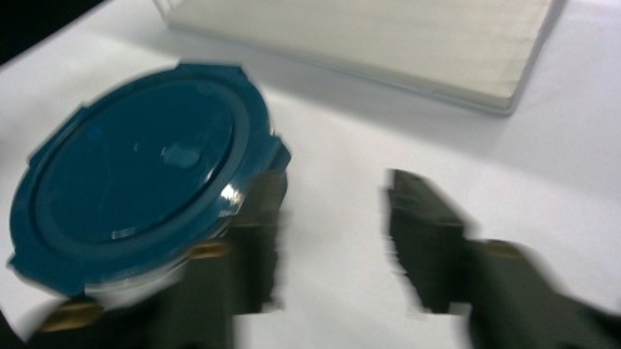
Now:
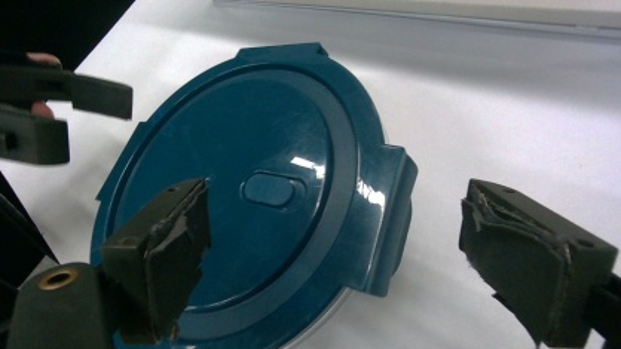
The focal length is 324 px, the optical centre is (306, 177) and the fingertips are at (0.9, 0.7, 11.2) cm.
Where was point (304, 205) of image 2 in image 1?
[206, 168]
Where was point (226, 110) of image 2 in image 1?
[159, 103]
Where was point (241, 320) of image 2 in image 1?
[143, 242]
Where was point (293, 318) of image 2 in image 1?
[182, 238]
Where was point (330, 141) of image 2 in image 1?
[233, 130]
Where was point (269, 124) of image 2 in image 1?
[190, 115]
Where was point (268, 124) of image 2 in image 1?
[189, 115]
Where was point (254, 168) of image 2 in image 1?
[173, 144]
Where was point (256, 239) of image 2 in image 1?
[165, 190]
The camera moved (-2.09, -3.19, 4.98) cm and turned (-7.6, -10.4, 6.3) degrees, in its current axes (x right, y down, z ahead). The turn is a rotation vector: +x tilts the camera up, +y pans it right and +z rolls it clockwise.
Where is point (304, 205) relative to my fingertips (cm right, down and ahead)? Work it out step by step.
Same point in image 1: (206, 168)
Lens distortion: small
With the camera's turn undone = (206, 168) rotated by (7.6, 10.4, -6.3) degrees = (264, 133)
Shift in y = 133 - 205 = -72 px
Pixels from centre = 133 - 177 = -44 px
Depth = (focal length * move down - pixels from centre * move ahead) / shift = (324 * (-3.19) - (-44) * 4.98) / (-72) = (-1033.56 - (-219.12)) / (-72) = -814.44 / (-72) = 11.3 cm
Right of the camera = (x - centre x) * depth / focal length = (304 - 306) * 11.3 / 324 = -0.1 cm
Down from the camera = (y - centre y) * depth / focal length = (205 - 177) * 11.3 / 324 = 1.0 cm
From the fingertips = (right, down, depth) - fingertips = (-0.1, 1.0, 11.3) - (0.9, 0.7, 11.2) = (-1.0, 0.3, 0.1) cm
Is that point where the fingertips would close? yes
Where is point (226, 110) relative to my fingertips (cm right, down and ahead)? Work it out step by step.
Same point in image 1: (159, 103)
Lens distortion: small
With the camera's turn undone = (159, 103) rotated by (7.6, 10.4, -6.3) degrees = (212, 76)
Shift in y = 76 - 110 = -34 px
Pixels from centre = 76 - 177 = -101 px
Depth = (focal length * move down - pixels from centre * move ahead) / shift = (324 * (-3.19) - (-101) * 4.98) / (-34) = (-1033.56 - (-502.98)) / (-34) = -530.58 / (-34) = 15.6 cm
Right of the camera = (x - centre x) * depth / focal length = (226 - 306) * 15.6 / 324 = -3.9 cm
Down from the camera = (y - centre y) * depth / focal length = (110 - 177) * 15.6 / 324 = -3.2 cm
From the fingertips = (right, down, depth) - fingertips = (-3.9, -3.2, 15.6) - (0.9, 0.7, 11.2) = (-4.8, -3.9, 4.4) cm
Is that point where the fingertips would close? no
